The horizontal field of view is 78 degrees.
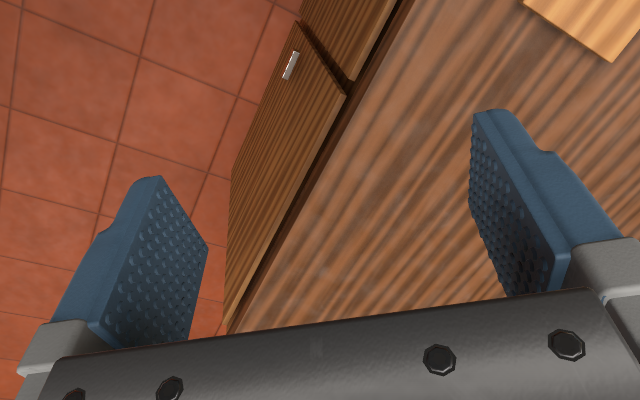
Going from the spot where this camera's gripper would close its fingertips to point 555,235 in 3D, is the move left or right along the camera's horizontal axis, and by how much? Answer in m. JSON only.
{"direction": "right", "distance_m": 0.046}

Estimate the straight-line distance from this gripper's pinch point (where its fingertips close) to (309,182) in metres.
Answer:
0.504

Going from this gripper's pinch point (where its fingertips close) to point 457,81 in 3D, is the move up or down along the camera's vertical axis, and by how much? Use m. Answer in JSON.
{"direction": "up", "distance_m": 0.162}

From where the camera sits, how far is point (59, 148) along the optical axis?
1.447m

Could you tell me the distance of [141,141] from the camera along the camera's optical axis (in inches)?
58.30

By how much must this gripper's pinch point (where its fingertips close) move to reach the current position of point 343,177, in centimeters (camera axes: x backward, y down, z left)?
(-47.7, -3.1, -3.5)

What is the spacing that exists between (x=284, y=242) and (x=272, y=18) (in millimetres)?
953

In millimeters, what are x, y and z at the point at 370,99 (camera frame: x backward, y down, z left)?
(-547, -139, -70)

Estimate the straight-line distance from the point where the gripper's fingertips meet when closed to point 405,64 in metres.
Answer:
0.449

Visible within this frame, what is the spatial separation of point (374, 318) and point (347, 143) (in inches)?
20.60

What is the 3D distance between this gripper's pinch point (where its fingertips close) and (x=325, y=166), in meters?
0.465

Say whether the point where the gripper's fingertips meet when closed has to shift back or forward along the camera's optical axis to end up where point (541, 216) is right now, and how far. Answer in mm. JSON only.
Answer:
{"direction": "back", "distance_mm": 50}

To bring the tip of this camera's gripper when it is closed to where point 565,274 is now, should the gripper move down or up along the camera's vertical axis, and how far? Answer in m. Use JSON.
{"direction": "down", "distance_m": 0.018}

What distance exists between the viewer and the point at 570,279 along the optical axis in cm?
7.6

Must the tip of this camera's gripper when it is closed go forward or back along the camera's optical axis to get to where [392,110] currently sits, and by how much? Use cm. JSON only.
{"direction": "forward", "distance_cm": 43.0}

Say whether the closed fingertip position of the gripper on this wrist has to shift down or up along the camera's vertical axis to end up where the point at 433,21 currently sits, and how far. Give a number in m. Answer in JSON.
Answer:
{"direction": "up", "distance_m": 0.223}

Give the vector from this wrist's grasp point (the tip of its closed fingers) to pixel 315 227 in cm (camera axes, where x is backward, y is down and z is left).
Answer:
(-52.1, 4.8, 0.8)

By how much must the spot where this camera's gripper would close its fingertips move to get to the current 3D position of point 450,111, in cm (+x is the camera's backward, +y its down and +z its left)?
(-44.5, -12.5, -18.9)

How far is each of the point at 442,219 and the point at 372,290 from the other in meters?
0.191

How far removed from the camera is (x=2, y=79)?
4.254 feet
